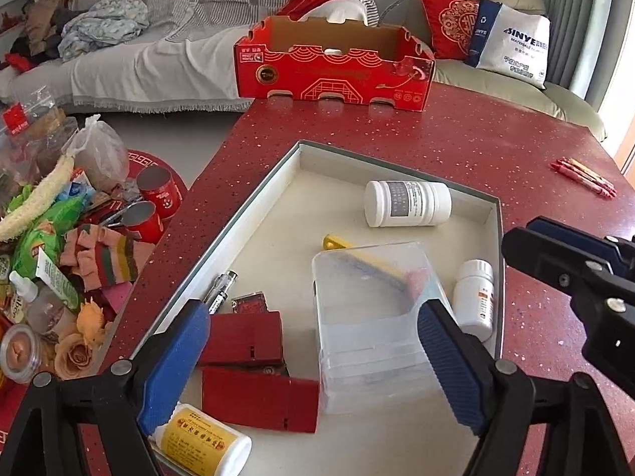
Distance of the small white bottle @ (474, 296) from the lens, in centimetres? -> 18.6 centimetres
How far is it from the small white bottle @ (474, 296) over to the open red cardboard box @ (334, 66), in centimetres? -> 35.5 centimetres
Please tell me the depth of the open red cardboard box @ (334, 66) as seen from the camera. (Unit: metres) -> 0.398 metres
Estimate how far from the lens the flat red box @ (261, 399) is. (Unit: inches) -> 5.9 inches
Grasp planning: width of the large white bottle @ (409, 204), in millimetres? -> 39 millimetres
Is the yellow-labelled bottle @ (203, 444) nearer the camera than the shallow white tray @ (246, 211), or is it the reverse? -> the yellow-labelled bottle
